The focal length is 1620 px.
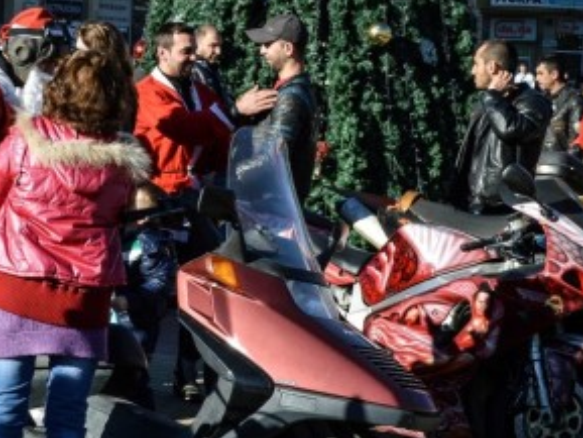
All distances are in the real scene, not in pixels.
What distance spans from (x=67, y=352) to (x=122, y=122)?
0.81 m

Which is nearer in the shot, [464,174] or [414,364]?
[414,364]

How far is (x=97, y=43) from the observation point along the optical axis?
7.32 meters

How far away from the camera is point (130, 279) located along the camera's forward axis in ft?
24.3

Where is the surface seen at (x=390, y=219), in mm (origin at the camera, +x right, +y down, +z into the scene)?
(449, 0, 7428)

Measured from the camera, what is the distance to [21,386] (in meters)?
5.40

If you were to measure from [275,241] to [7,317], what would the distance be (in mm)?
1034

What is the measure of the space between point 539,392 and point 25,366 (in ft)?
7.92

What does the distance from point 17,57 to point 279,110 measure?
6.23 feet

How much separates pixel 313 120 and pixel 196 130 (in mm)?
615

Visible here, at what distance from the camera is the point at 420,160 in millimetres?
10893

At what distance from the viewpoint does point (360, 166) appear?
10620 mm

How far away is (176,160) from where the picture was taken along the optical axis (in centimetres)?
851

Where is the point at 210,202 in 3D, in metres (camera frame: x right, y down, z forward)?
(-0.26, -0.05, 5.27)

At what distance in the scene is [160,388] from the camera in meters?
8.63

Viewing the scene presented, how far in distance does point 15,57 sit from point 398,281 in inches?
76.7

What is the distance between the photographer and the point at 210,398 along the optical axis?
5.72 meters

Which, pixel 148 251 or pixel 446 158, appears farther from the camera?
pixel 446 158

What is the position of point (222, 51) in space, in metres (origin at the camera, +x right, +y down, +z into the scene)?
(-0.46, -1.13, 10.84)

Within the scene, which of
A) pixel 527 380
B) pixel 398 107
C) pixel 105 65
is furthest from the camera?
pixel 398 107

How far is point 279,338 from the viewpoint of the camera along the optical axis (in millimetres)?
5529

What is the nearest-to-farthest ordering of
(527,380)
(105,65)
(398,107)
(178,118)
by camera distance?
(105,65)
(527,380)
(178,118)
(398,107)

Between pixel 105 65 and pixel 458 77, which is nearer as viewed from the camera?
pixel 105 65
